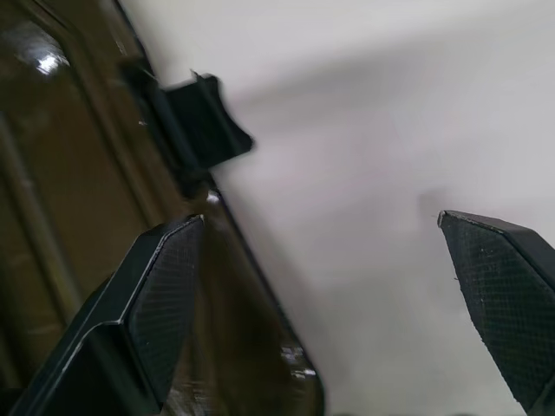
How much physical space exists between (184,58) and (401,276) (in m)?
0.112

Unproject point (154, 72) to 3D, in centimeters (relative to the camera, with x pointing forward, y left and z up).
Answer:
(12.6, 4.4, 5.0)

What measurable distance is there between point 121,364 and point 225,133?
0.272 feet

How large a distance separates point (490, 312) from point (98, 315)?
82 mm

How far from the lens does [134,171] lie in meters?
0.112

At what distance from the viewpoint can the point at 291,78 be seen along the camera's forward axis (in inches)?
5.22

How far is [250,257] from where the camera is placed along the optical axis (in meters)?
0.112

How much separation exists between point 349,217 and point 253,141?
0.044 metres

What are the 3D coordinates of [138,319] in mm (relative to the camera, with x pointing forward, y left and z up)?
(61, 24, -20)

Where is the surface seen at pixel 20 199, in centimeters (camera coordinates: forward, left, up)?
(10.6, 8.0, 0.2)

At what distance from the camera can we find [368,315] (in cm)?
11.0

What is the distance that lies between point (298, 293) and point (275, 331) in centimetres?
1.4

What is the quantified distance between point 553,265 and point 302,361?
7.0cm

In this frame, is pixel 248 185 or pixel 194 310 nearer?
pixel 194 310

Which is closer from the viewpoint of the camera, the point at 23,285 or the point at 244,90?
the point at 23,285

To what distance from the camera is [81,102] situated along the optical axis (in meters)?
0.116

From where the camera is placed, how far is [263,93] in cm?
13.0

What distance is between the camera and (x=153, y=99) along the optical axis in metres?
0.118

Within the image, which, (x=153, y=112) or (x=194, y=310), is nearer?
(x=194, y=310)

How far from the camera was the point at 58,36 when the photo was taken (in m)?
0.120

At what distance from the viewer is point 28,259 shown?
10.2 cm
